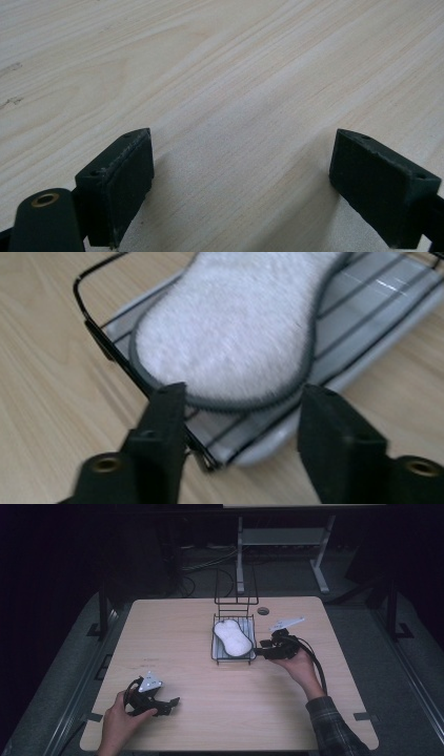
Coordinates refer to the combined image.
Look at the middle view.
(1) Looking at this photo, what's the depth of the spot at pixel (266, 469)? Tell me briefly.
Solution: Roughly 17.7 centimeters from the viewpoint.
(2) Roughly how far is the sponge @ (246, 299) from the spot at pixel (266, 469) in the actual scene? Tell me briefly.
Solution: Somewhere around 9.0 centimeters.
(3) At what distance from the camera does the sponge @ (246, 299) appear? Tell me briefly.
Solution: Looks like 17.2 centimeters.
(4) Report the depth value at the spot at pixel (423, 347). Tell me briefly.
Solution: 21.0 centimeters or so.
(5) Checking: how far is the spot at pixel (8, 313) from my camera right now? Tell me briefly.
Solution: 26.4 centimeters.
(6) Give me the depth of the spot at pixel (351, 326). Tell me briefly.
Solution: Looks like 21.3 centimeters.
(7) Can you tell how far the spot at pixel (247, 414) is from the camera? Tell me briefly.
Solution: 16.4 centimeters or so.
